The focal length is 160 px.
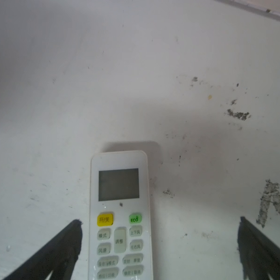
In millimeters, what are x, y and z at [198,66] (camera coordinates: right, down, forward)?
(71, -83, 181)

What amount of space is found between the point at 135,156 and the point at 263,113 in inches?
6.03

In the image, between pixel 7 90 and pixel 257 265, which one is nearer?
pixel 257 265

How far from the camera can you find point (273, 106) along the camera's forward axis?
16.5 cm

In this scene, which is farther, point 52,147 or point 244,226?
point 52,147

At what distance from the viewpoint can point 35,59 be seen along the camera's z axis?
0.652ft

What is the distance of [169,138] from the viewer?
16.9 cm

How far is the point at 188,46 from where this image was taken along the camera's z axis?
0.19m

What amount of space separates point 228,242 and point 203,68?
0.589 ft

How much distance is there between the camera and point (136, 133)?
0.17 m

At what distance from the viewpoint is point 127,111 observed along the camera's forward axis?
0.584 feet

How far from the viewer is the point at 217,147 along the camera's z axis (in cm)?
16.2

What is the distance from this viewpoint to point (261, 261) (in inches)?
2.62

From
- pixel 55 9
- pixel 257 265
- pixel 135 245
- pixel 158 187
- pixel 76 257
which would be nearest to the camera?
pixel 257 265

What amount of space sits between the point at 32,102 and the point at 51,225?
0.12 m

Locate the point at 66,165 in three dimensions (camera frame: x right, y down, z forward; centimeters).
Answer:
(-7.3, 2.5, 17.2)

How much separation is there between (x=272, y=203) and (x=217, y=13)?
22.7 centimetres
